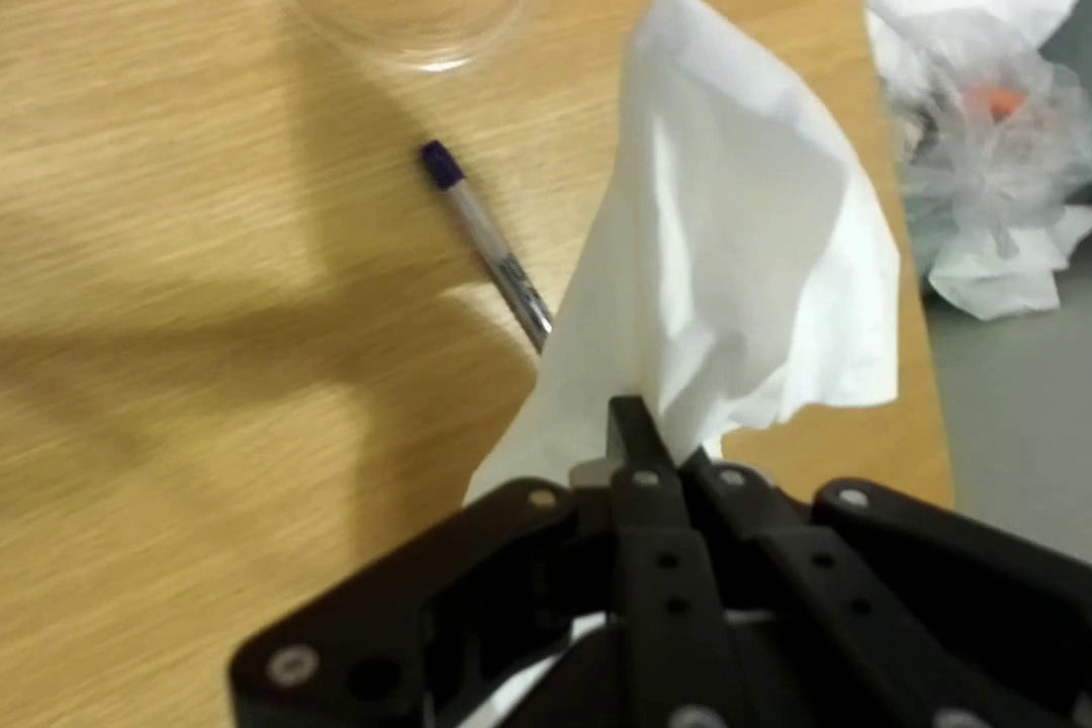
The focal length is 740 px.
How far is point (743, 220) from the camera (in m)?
0.136
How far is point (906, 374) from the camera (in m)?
0.319
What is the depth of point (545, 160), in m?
0.244
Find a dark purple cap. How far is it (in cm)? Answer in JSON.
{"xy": [436, 158], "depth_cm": 22.7}
